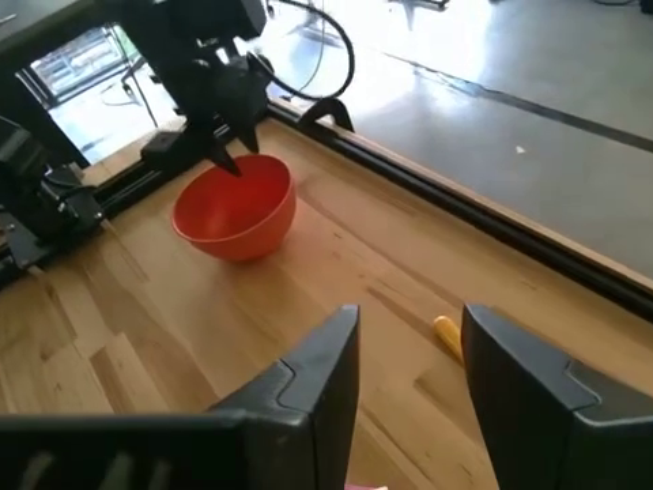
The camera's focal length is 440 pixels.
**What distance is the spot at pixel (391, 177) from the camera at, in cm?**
about 58.3 centimetres

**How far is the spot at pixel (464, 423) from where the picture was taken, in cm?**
about 36.1 centimetres

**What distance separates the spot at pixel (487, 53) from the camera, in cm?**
about 241.9 centimetres

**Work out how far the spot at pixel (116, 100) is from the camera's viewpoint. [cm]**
about 303.1 centimetres

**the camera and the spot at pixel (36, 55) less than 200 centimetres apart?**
yes

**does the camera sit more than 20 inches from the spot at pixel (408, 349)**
no

